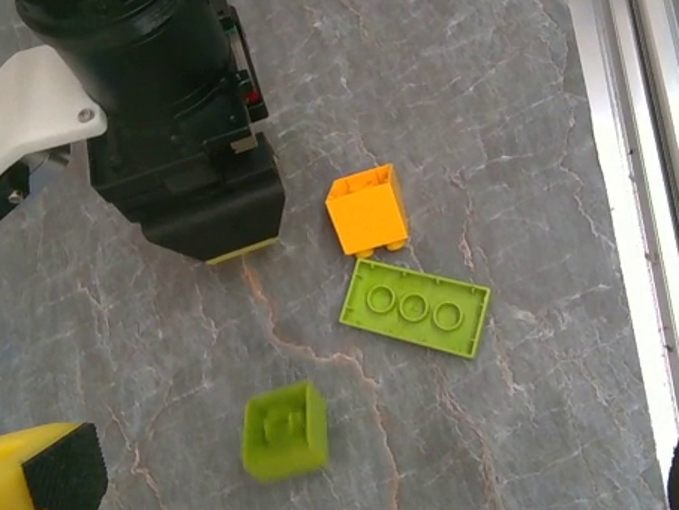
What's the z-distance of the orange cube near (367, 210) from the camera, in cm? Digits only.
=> 27.3
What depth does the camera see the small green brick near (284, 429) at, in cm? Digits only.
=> 25.9
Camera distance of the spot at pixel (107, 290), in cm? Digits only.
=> 33.6
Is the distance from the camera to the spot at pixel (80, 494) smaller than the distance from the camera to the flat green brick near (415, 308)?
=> Yes
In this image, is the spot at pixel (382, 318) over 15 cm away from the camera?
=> Yes
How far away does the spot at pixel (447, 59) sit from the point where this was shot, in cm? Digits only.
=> 30.8
